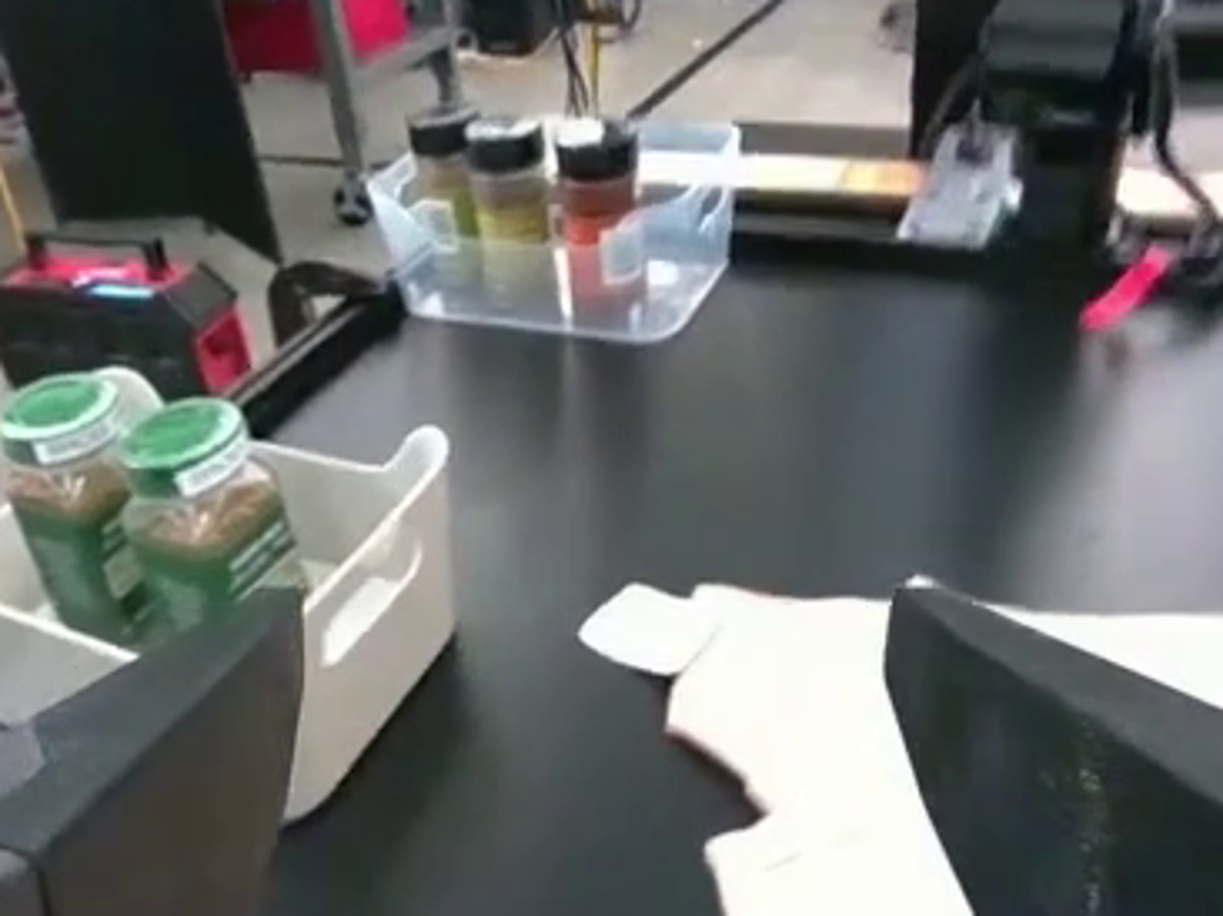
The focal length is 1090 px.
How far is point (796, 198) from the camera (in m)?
0.71
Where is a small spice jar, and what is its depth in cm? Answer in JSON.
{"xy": [599, 145], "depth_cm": 57.1}
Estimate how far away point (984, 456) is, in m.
0.48
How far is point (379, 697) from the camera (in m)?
0.38
